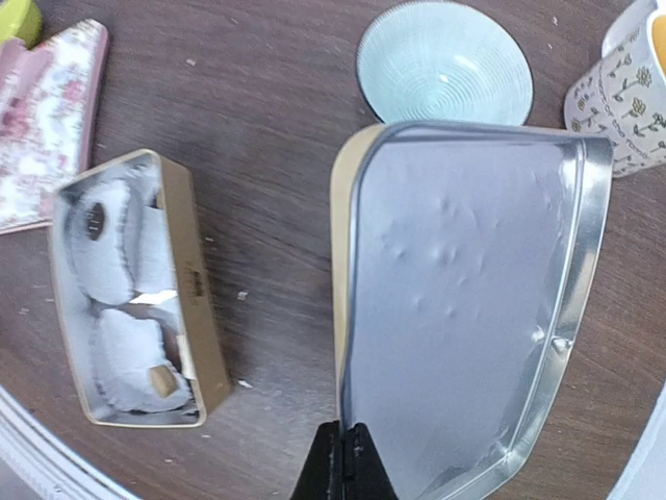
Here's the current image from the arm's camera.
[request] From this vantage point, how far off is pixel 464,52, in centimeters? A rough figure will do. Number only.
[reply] 21
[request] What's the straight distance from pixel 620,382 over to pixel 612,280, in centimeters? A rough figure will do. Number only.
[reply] 9
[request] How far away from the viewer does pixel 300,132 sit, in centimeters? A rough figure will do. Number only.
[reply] 25
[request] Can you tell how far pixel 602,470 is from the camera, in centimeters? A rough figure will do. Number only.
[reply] 22
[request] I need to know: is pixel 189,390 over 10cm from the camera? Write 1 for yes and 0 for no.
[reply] 1
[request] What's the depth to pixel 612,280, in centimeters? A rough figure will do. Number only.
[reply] 23
